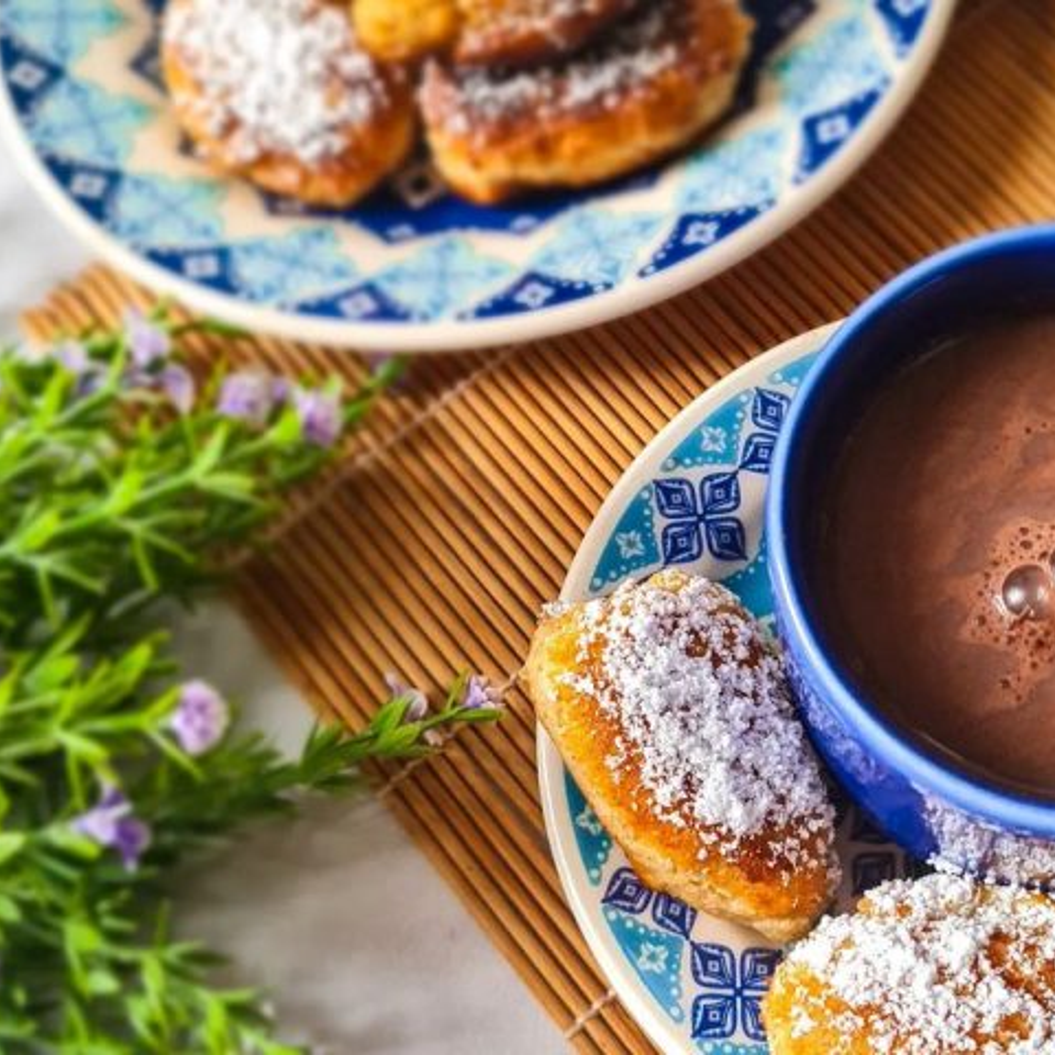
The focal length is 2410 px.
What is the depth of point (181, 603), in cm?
42.2
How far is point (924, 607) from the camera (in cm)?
36.2
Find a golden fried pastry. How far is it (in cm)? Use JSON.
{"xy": [689, 748], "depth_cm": 36.4}
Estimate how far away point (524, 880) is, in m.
0.399
